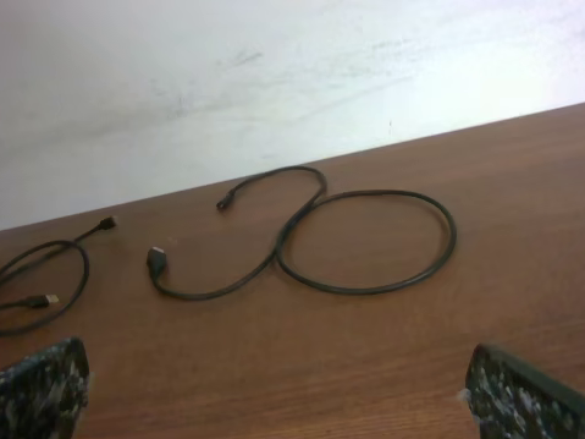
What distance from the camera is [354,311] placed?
336 millimetres

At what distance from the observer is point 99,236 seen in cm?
56.4

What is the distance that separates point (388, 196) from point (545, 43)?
0.321 meters

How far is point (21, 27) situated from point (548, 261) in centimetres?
67.0

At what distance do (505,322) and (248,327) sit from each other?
0.204 meters

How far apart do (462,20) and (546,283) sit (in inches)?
15.00

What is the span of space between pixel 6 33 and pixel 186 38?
23.9cm

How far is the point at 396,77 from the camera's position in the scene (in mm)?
563

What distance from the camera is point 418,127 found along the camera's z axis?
1.963ft

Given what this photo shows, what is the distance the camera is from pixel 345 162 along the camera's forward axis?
593 mm

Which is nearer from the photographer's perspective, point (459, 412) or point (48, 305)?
point (459, 412)

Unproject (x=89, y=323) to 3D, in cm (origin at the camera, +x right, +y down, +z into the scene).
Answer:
(-20.7, 10.6, 39.9)

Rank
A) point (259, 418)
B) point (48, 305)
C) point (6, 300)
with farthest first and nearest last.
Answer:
point (6, 300) → point (48, 305) → point (259, 418)

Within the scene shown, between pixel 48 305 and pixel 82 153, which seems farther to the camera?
pixel 82 153

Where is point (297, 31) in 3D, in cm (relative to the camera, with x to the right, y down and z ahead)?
(0.6, -25.1, 52.9)

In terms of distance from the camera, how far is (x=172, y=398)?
299mm

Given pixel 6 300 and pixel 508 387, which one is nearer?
pixel 508 387

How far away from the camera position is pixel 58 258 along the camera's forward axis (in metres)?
0.531

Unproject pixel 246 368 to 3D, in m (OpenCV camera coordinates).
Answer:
(-0.036, 0.117, 0.309)

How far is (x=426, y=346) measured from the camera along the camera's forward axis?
291mm

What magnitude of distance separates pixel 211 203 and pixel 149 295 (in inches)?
7.50

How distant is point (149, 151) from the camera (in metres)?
0.602

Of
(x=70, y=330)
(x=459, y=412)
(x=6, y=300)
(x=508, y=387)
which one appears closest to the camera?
(x=508, y=387)
